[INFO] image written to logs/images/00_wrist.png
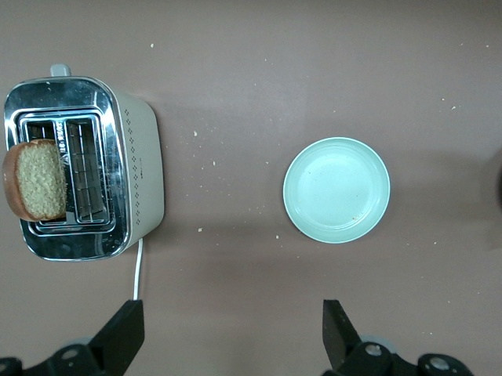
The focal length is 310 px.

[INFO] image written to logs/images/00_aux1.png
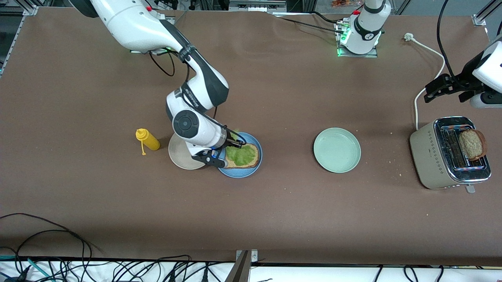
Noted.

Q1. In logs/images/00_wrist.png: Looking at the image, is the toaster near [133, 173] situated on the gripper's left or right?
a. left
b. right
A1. a. left

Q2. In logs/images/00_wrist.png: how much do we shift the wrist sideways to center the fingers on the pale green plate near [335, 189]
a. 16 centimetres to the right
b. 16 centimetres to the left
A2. a. 16 centimetres to the right

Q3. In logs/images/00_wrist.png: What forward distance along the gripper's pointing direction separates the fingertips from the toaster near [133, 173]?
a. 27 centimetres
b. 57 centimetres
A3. a. 27 centimetres

